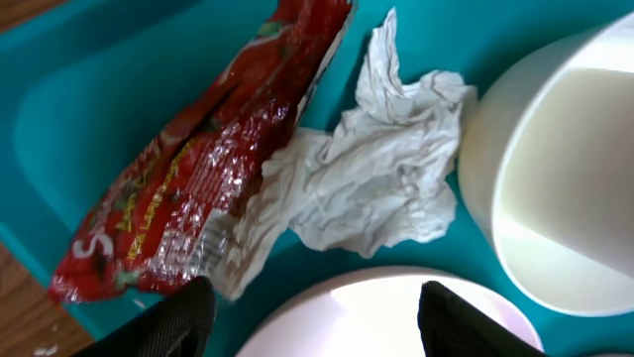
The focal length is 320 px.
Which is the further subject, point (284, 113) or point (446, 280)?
point (446, 280)

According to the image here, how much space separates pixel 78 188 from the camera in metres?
0.143

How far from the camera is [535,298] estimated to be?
5.08 inches

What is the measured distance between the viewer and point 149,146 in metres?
0.116

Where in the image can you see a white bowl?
[555, 188]

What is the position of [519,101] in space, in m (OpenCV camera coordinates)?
(0.069, -0.027, 0.109)

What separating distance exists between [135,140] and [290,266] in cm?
9.5

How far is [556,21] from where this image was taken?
0.458ft

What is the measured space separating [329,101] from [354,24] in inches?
1.29

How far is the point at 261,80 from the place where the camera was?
4.31 inches

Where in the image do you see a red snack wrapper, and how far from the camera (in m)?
(188, 188), 0.115 m

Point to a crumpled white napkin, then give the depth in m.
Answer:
[381,178], 0.143 m

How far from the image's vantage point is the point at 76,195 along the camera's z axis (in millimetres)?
144

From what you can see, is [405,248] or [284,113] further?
[405,248]

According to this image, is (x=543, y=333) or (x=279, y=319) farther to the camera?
(x=543, y=333)

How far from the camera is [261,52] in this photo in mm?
111

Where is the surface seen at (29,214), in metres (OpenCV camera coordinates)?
(-0.126, 0.015, 0.139)

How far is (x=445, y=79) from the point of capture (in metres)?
0.139

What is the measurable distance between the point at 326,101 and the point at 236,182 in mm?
54

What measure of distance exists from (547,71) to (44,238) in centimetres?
21.0
